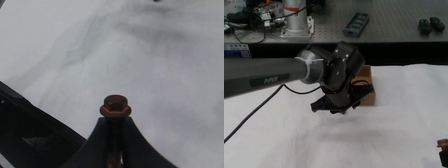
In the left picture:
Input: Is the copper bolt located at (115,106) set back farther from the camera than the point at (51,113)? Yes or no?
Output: No
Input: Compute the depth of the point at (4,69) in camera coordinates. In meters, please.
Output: Looks like 0.522 meters.
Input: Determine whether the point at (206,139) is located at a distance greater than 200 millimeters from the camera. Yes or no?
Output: Yes
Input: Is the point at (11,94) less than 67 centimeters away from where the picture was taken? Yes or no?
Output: Yes
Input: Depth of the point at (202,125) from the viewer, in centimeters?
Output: Maybe 29.7 centimeters.
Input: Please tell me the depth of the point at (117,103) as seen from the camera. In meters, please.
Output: Close to 0.097 meters.
